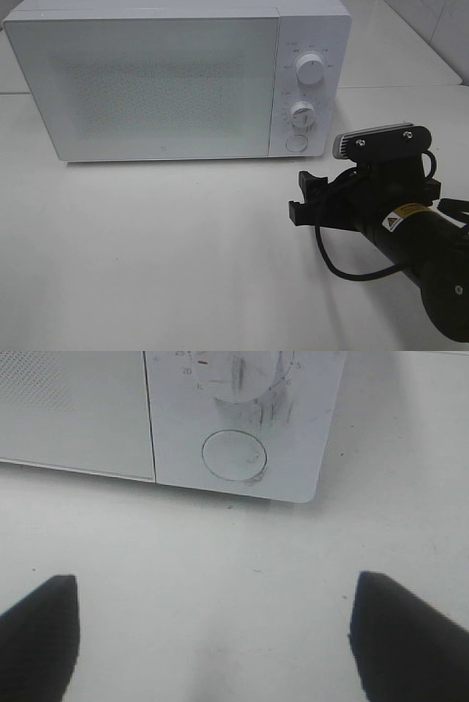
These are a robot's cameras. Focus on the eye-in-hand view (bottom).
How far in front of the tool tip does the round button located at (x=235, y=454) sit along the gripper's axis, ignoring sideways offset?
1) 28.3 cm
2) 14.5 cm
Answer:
2)
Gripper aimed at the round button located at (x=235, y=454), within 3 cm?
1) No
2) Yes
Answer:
2)
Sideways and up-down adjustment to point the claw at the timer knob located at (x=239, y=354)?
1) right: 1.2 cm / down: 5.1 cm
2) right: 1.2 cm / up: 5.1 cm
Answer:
2)
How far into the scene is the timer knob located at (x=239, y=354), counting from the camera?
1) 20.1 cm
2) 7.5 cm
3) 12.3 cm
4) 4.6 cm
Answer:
1)
